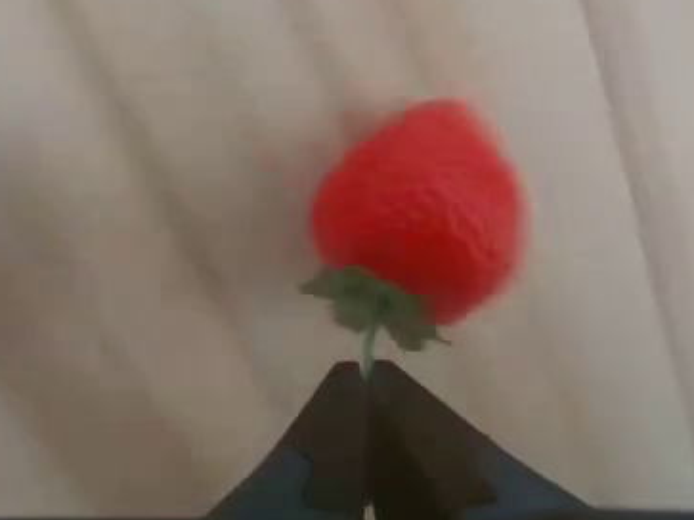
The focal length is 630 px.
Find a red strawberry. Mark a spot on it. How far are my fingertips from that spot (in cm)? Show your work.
Where the fingertips would meet: pixel (371, 382), depth ≈ 10.9 cm
Red strawberry: pixel (415, 205), depth ≈ 11.4 cm
Ahead = object depth − fingertip depth = 11.4 − 10.9 = 0.5 cm
Right of the fingertips ≈ 0.9 cm
Down from the fingertips ≈ -3.1 cm
Total distance = √(ahead² + right² + down²) = √(0.5² + 0.9² + (-3.1)²) = 3.3 cm
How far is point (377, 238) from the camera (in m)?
0.117
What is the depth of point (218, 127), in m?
0.122
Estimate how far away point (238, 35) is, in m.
0.118
